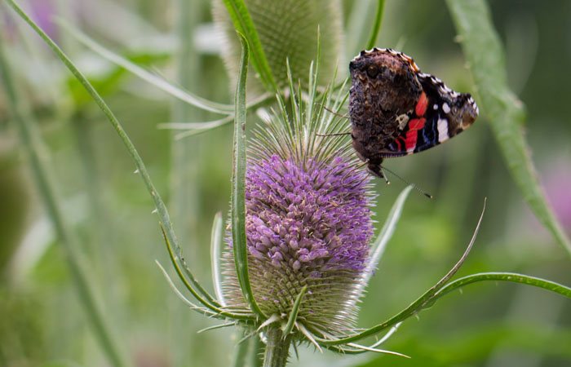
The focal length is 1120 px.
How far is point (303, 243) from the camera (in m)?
0.300
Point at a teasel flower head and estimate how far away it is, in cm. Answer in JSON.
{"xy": [304, 218], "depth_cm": 30.1}
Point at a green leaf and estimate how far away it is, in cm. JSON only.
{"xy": [241, 185], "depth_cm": 27.1}
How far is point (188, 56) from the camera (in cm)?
42.5
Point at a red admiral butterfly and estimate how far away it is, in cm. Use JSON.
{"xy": [401, 108], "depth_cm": 32.2}
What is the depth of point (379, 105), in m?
0.320
